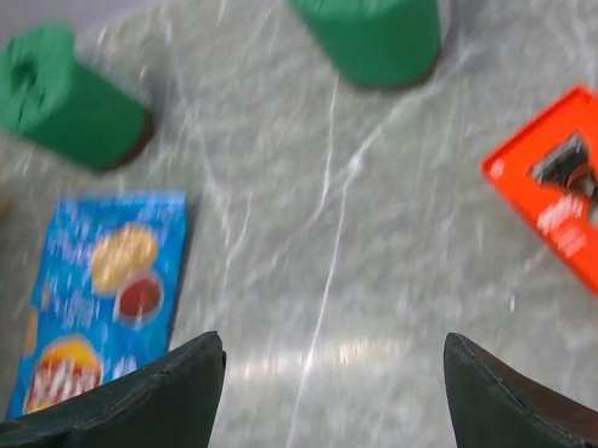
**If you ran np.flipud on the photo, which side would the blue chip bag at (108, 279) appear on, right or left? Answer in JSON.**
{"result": "left"}

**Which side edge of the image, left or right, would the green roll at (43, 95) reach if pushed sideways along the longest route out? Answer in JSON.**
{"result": "right"}

